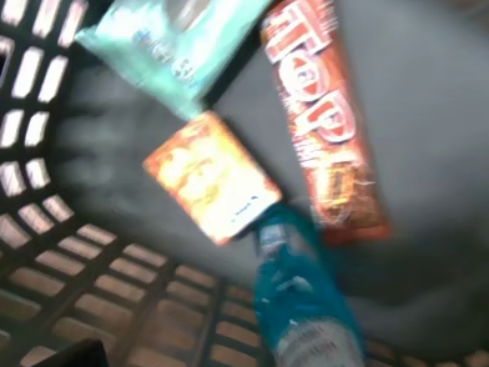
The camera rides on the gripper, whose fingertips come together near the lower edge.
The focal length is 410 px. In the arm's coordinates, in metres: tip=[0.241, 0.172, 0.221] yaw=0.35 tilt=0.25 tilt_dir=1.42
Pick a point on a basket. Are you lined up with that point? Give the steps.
Basket: at (23, 282)
Where the gripper would land: (263, 210)
Gap right in the picture ~ -0.120 m
Gap up in the picture ~ -0.021 m
Picture right, in the arm's axes = (cos(yaw), sin(yaw)) = (cos(0.35), sin(0.35)) = (0.939, 0.343)
Picture up, in the arm's axes = (-sin(yaw), cos(yaw)) = (-0.343, 0.939)
Move = gap right * picture right + gap up * picture up = -0.120 * (0.939, 0.343) + (-0.021) * (-0.343, 0.939) = (-0.105, -0.061) m
Target = tip + move = (0.241, 0.172) + (-0.105, -0.061) = (0.136, 0.111) m
Distance to move = sqrt((-0.105)**2 + (-0.061)**2) = 0.121 m
Lined up (within 0.02 m)? 0.121 >= 0.02, so no
